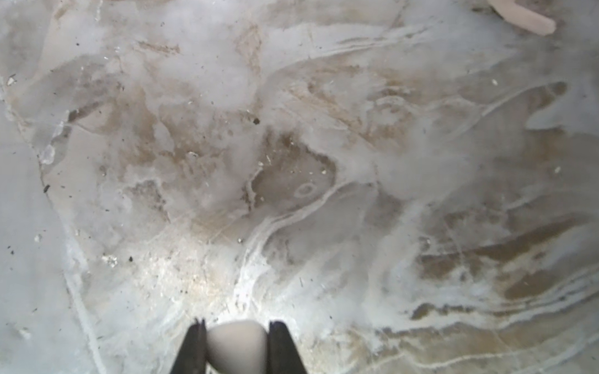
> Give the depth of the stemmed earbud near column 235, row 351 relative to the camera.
9.3 cm.
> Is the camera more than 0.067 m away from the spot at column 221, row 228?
Yes.
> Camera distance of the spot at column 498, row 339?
17.6 cm.
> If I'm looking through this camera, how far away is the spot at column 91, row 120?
14.9 cm.
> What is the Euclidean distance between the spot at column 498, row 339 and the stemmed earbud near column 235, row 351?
12.7 cm.
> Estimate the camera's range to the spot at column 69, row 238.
15.7 cm.
